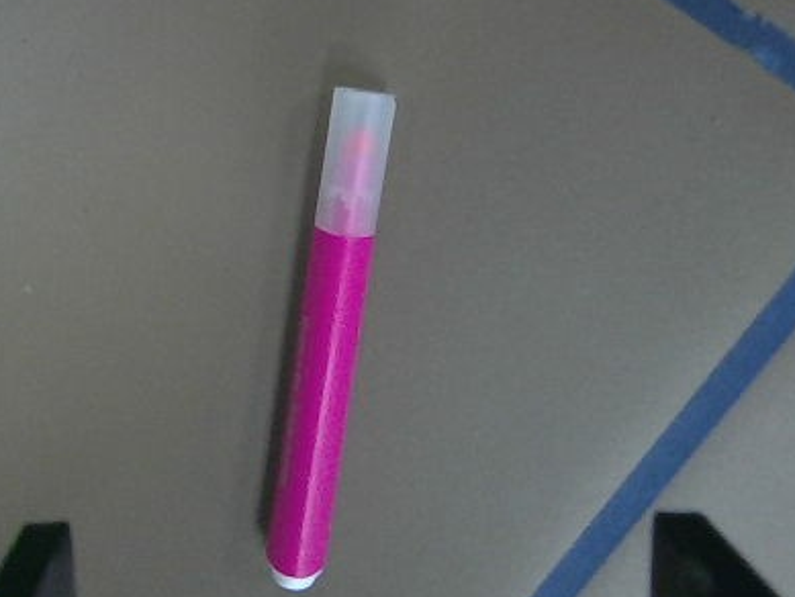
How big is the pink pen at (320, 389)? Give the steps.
Real size ≈ 13.1 cm
Endpoints: (291, 590), (365, 92)
Apparent size = sqrt((365 - 291)^2 + (590 - 92)^2) = 503 px
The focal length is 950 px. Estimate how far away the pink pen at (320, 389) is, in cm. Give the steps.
Distance = focal length * real size / apparent size = 950 * 13.1 / 503 = 24.7 cm
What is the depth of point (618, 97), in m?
0.233
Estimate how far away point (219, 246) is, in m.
0.246
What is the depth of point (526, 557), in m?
0.255
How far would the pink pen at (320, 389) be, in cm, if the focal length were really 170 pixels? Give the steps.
Distance = focal length * real size / apparent size = 170 * 13.1 / 503 = 4.4 cm
